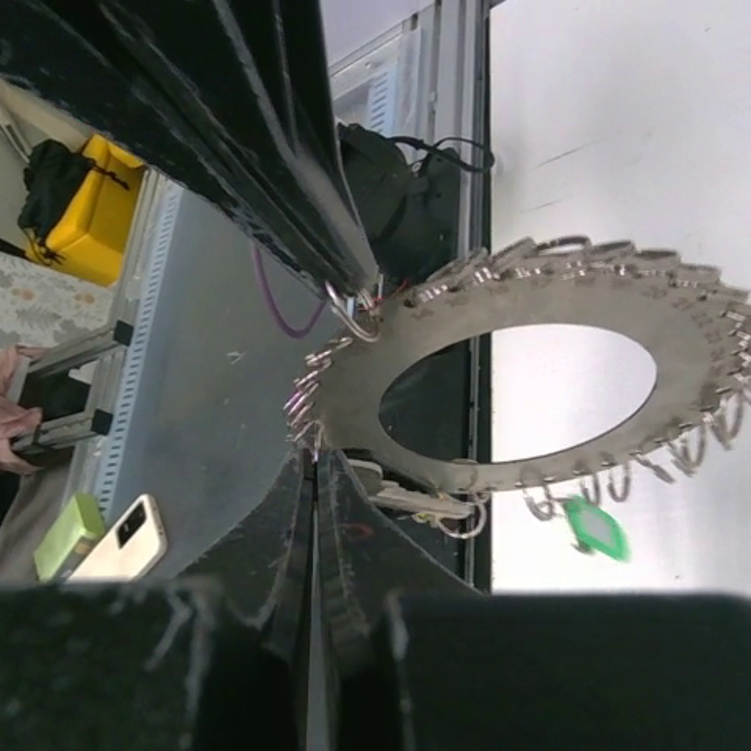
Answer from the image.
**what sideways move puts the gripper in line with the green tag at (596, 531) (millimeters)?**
164 millimeters to the right

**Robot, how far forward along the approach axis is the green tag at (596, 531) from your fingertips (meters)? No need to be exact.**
around 0.10 meters

